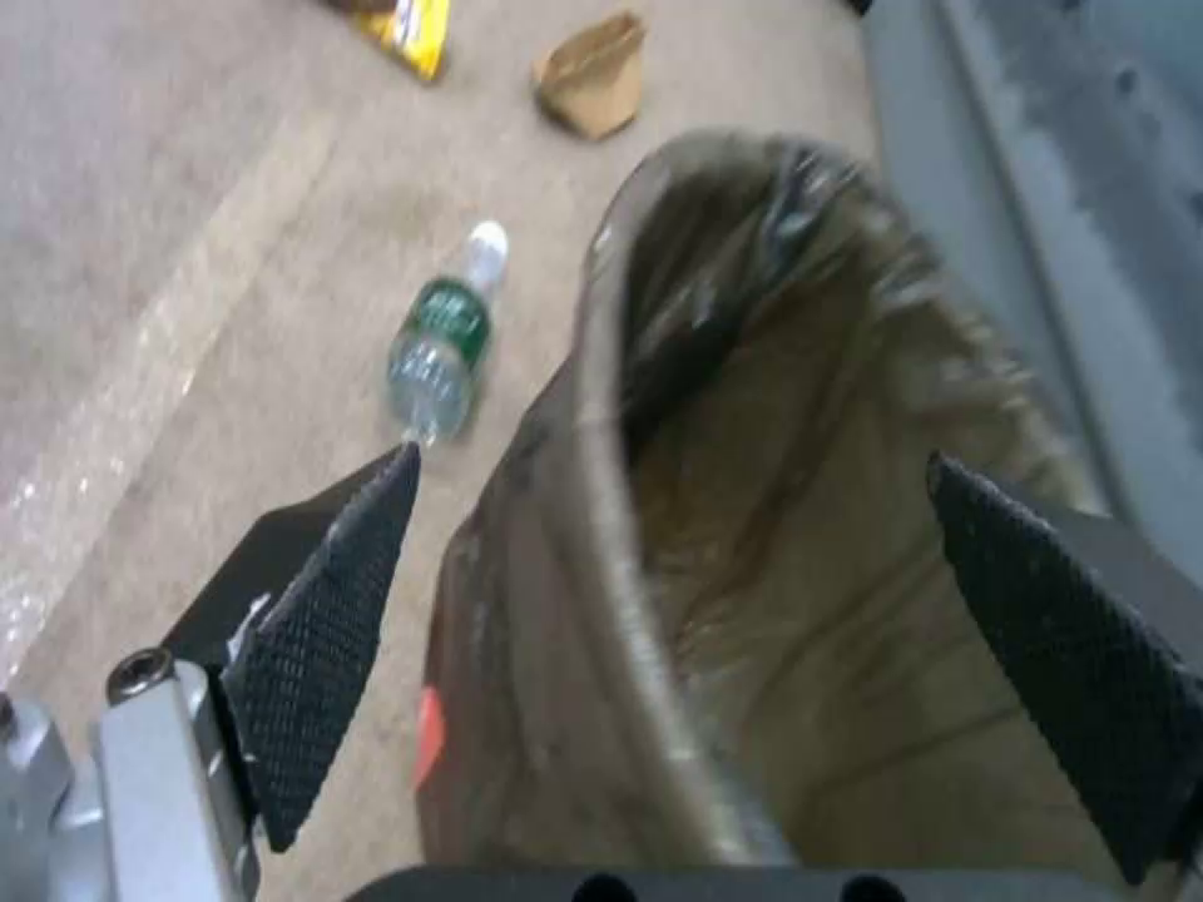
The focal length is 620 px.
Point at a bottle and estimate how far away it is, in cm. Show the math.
Location: (442, 353)
Endpoints: (403, 320), (488, 340)
Size in pixels = √((488 - 403)² + (340 - 320)²) = 87 px
True size ≈ 5.2 cm
Depth = focal length · true size / size in pixels = 620 · 5.2 / 87 = 37.1 cm
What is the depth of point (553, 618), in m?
0.153
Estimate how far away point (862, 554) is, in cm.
30.3
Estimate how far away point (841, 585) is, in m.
0.315
